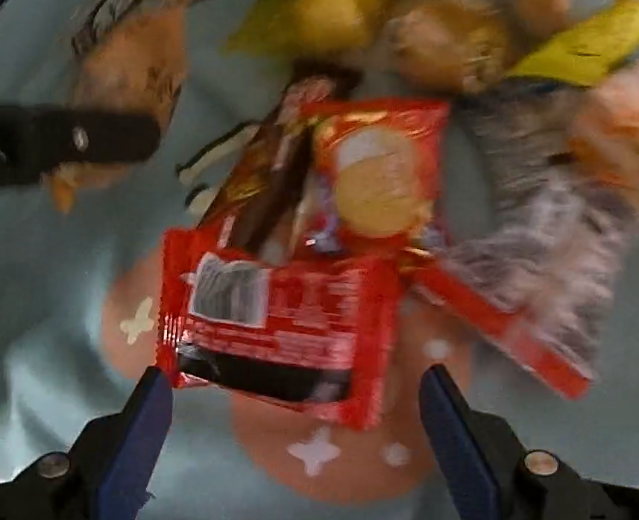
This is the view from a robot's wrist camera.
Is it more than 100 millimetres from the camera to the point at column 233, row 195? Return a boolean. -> True
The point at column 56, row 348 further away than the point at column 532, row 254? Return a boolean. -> True
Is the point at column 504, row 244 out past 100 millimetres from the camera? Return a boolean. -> True
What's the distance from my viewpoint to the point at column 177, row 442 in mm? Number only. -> 165
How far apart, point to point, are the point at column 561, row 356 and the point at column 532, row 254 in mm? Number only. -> 37
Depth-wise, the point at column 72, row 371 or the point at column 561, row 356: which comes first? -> point at column 561, row 356
